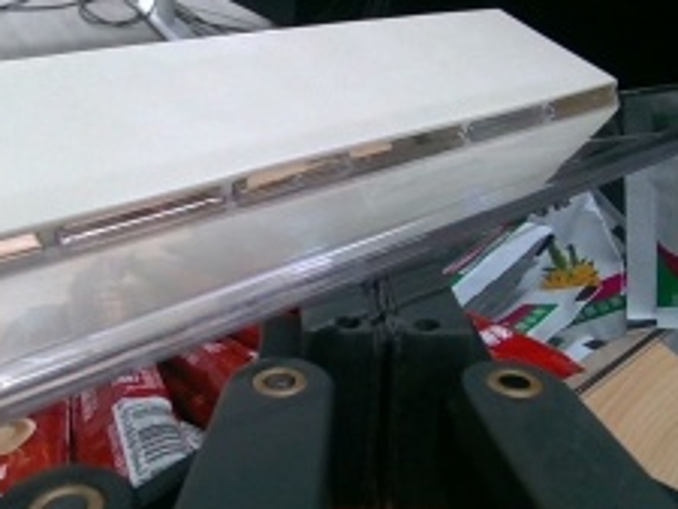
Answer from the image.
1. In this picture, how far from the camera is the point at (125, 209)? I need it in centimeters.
13.8
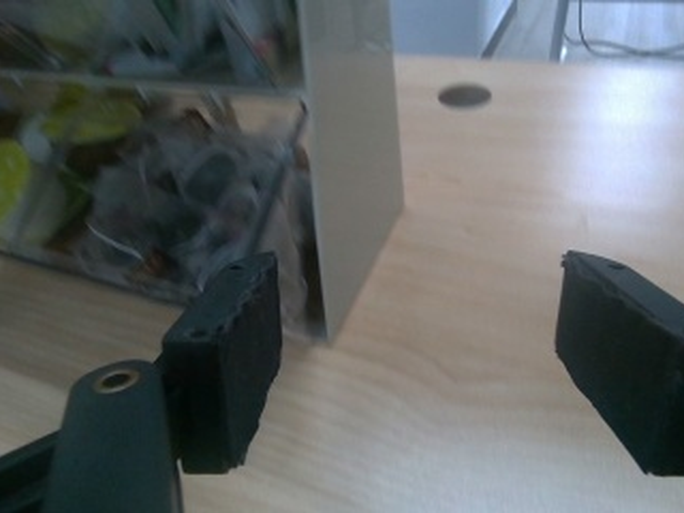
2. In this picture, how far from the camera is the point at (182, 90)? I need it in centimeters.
20.4
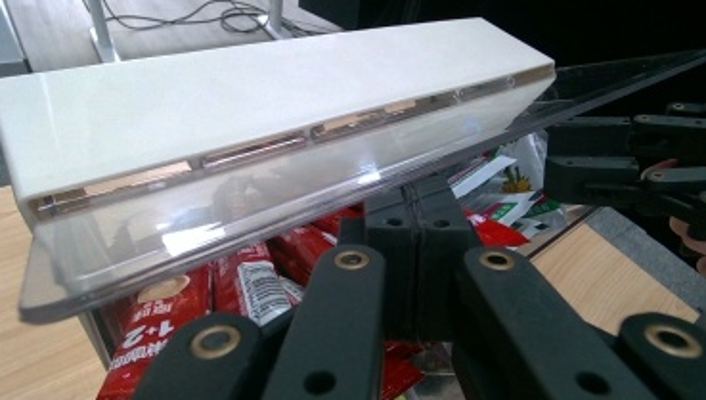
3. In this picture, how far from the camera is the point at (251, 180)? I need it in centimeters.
11.6
